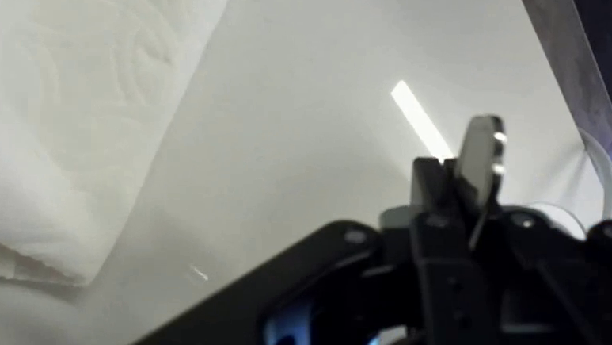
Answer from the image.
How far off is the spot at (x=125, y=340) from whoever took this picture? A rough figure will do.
22 cm

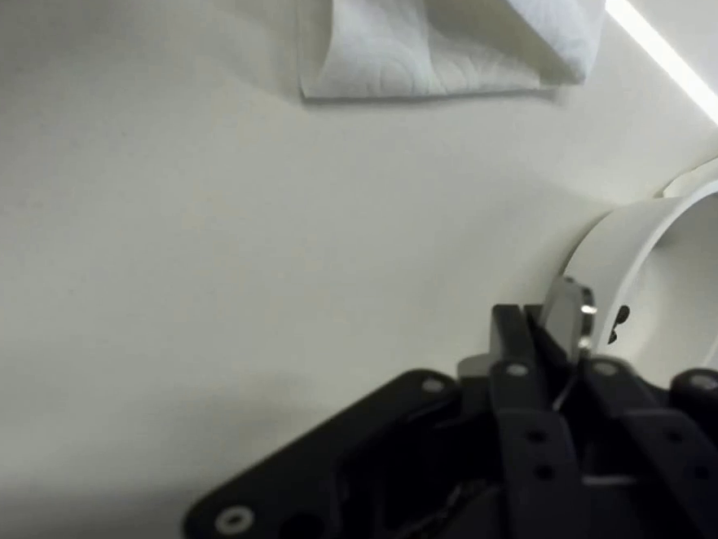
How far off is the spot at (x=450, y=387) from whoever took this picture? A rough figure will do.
12 cm

